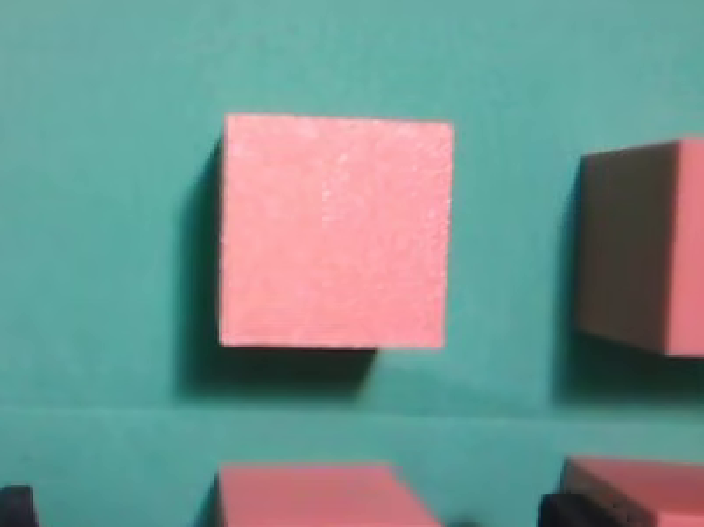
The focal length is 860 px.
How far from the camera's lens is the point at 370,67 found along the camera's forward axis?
0.142m

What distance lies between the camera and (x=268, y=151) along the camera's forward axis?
0.358 feet

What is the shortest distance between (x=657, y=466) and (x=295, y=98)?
0.285 ft

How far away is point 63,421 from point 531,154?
8.8cm

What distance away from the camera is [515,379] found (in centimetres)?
14.8

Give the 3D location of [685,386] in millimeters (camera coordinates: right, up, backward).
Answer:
(58, -21, -153)

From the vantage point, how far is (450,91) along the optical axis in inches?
5.67

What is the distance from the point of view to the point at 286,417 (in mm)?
141

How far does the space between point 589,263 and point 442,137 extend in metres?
0.044

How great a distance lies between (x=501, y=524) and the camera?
149 millimetres

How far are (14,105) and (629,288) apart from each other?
97mm

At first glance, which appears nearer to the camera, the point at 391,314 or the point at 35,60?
the point at 391,314

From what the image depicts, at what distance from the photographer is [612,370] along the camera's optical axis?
0.495 ft

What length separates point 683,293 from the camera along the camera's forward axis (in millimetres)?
121

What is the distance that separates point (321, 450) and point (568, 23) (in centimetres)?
8.2

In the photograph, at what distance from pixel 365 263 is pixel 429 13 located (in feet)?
0.173

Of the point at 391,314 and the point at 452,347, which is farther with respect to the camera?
the point at 452,347

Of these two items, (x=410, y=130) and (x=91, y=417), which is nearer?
(x=410, y=130)

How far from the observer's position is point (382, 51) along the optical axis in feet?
0.466

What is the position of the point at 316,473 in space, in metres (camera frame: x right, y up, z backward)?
(-0.006, -0.034, -0.137)

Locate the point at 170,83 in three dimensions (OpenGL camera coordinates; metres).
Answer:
(-0.029, 0.029, -0.136)
